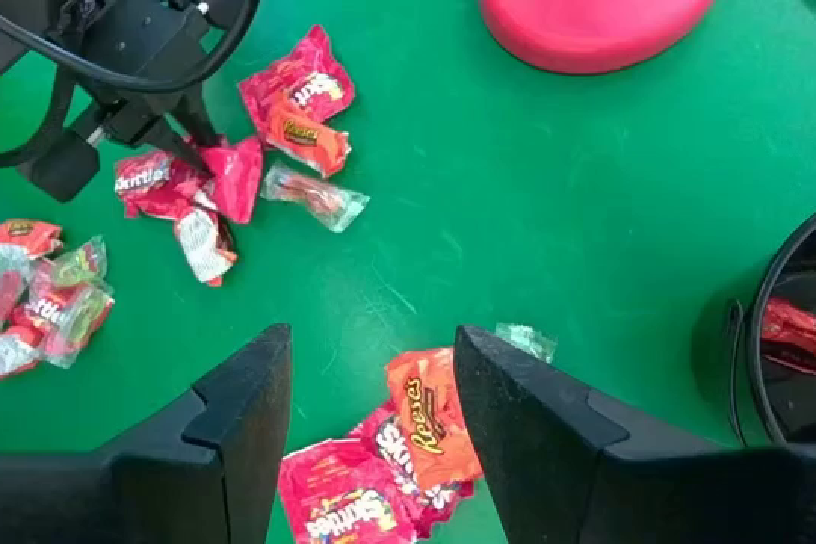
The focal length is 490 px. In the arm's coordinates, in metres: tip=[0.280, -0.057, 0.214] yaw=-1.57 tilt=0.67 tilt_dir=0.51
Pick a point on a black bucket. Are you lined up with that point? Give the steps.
Black bucket: at (786, 386)
Spot straight below the gripper: (479, 369)
Offset right in the image ≈ 0.153 m
Offset up in the image ≈ -0.009 m
Image right, in the arm's axes = (cos(yaw), sin(yaw)) = (cos(-1.57), sin(-1.57)) = (0.001, -1.000)
Image up, in the arm's axes = (-sin(yaw), cos(yaw)) = (1.000, 0.001)
Move = offset right × image right + offset up × image up = 0.153 × (0.001, -1.000) + (-0.009) × (1.000, 0.001) = (-0.009, -0.153) m
Goal = tip + move = (0.280, -0.057) + (-0.009, -0.153) = (0.271, -0.210) m
Distance to move = √((-0.009)² + (-0.153)²) = 0.153 m
Lined up (within 0.02 m)? 0.153 ≥ 0.02, so no
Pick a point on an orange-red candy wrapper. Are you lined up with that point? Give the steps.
Orange-red candy wrapper: at (313, 144)
Spot straight below the gripper: (479, 369)
Offset right in the image ≈ -0.101 m
Offset up in the image ≈ 0.154 m
Image right, in the arm's axes = (cos(yaw), sin(yaw)) = (cos(-1.57), sin(-1.57)) = (0.001, -1.000)
Image up, in the arm's axes = (-sin(yaw), cos(yaw)) = (1.000, 0.001)
Move = offset right × image right + offset up × image up = -0.101 × (0.001, -1.000) + 0.154 × (1.000, 0.001) = (0.154, 0.101) m
Goal = tip + move = (0.280, -0.057) + (0.154, 0.101) = (0.434, 0.044) m
Distance to move = √(0.154² + 0.101²) = 0.184 m
Lined up (within 0.02 m)? 0.184 ≥ 0.02, so no
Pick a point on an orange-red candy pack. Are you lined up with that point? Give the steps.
Orange-red candy pack: at (420, 377)
Spot straight below the gripper: (479, 369)
Offset right in the image ≈ -0.033 m
Offset up in the image ≈ -0.005 m
Image right, in the arm's axes = (cos(yaw), sin(yaw)) = (cos(-1.57), sin(-1.57)) = (0.001, -1.000)
Image up, in the arm's axes = (-sin(yaw), cos(yaw)) = (1.000, 0.001)
Move = offset right × image right + offset up × image up = -0.033 × (0.001, -1.000) + (-0.005) × (1.000, 0.001) = (-0.005, 0.033) m
Goal = tip + move = (0.280, -0.057) + (-0.005, 0.033) = (0.275, -0.024) m
Distance to move = √((-0.005)² + 0.033²) = 0.033 m
Lined up (within 0.02 m)? 0.033 ≥ 0.02, so no
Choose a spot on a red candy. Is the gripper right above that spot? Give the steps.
Red candy: at (309, 76)
Spot straight below the gripper: (479, 369)
Offset right in the image ≈ -0.109 m
Offset up in the image ≈ 0.214 m
Image right, in the arm's axes = (cos(yaw), sin(yaw)) = (cos(-1.57), sin(-1.57)) = (0.001, -1.000)
Image up, in the arm's axes = (-sin(yaw), cos(yaw)) = (1.000, 0.001)
Move = offset right × image right + offset up × image up = -0.109 × (0.001, -1.000) + 0.214 × (1.000, 0.001) = (0.214, 0.109) m
Goal = tip + move = (0.280, -0.057) + (0.214, 0.109) = (0.494, 0.052) m
Distance to move = √(0.214² + 0.109²) = 0.240 m
Lined up (within 0.02 m)? 0.240 ≥ 0.02, so no
